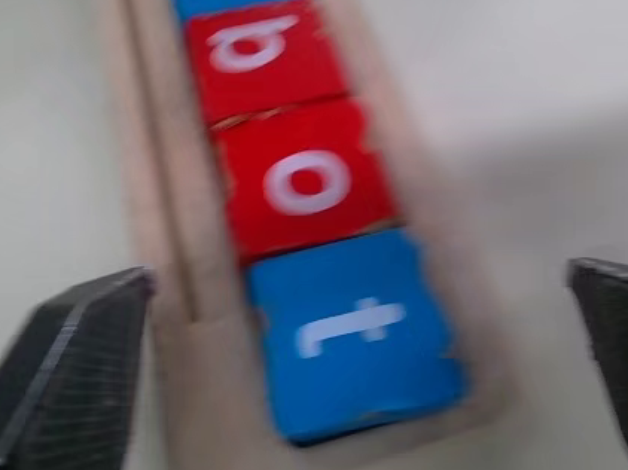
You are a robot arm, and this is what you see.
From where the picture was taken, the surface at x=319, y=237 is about 103 millimeters away.
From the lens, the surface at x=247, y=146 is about 112 millimeters away.
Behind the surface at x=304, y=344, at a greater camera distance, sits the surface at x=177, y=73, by 32 millimeters.
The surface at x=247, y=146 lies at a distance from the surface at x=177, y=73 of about 29 millimeters.
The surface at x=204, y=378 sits 99 millimeters from the camera.
